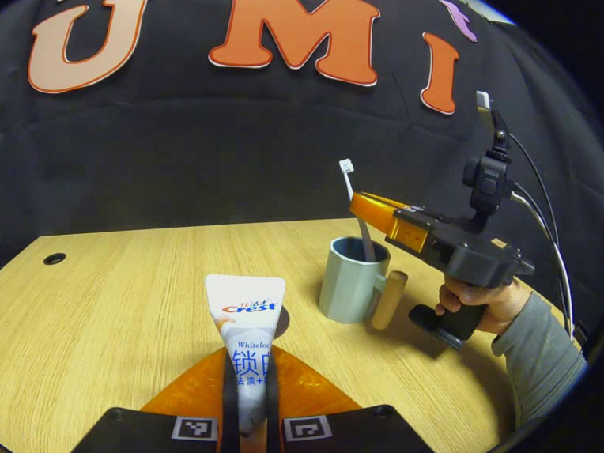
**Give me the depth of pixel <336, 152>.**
about 598 mm

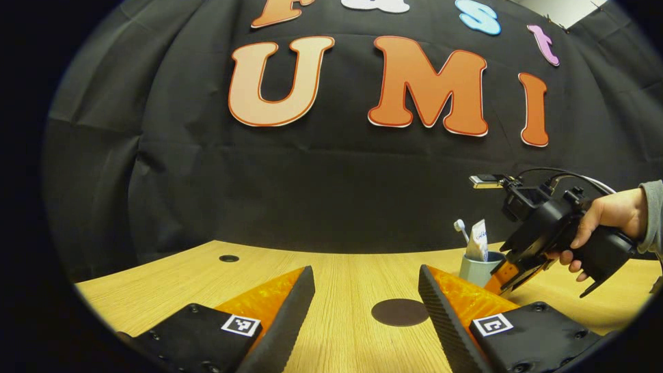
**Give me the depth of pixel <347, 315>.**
about 326 mm

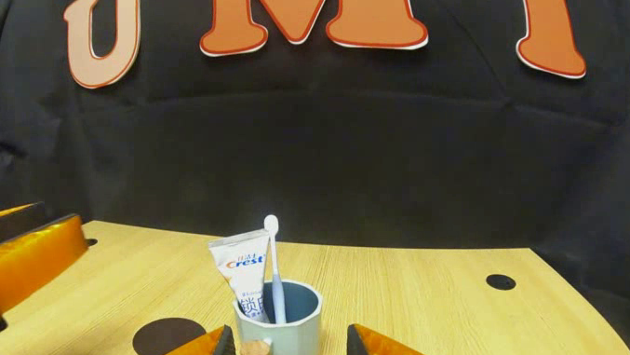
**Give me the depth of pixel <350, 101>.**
about 413 mm

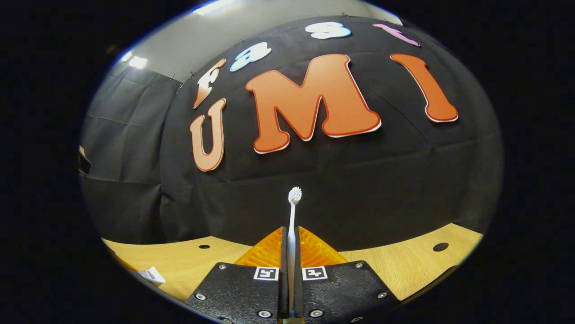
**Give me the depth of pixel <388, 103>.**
about 244 mm

